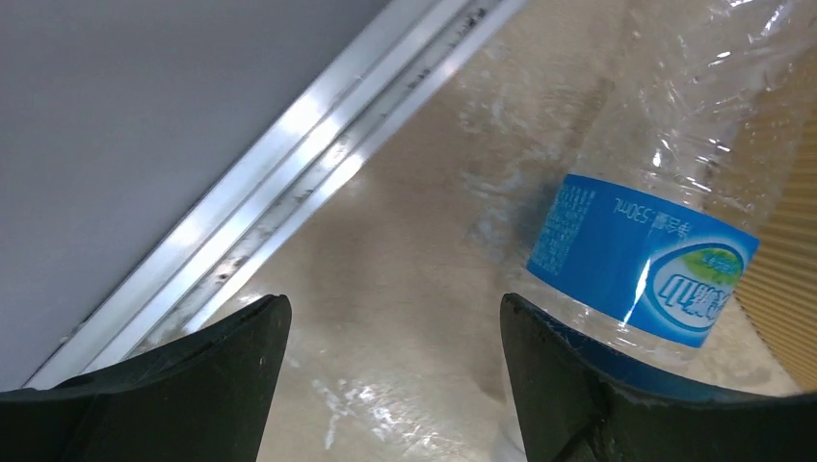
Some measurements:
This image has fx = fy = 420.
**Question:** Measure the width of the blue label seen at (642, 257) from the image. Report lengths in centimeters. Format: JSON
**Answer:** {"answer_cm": 4}

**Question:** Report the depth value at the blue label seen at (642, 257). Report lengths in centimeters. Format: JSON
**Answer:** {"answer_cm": 13}

